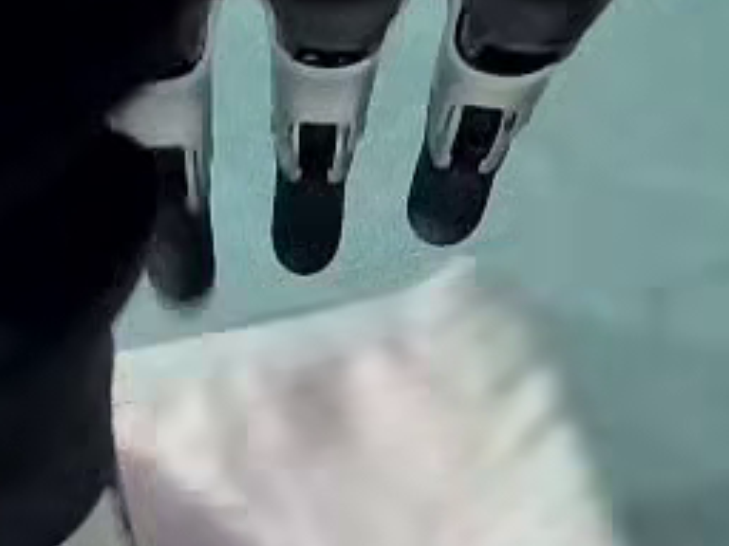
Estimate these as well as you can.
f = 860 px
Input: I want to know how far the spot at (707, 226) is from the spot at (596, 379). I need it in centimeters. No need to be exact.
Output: 9 centimeters
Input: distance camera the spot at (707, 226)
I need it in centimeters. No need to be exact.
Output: 36 centimeters
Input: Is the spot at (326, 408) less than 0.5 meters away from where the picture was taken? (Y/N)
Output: Y
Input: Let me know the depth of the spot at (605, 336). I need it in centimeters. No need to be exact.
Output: 32 centimeters
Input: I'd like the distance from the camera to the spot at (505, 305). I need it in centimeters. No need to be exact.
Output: 30 centimeters
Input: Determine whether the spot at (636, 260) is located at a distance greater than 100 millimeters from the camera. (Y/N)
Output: Y
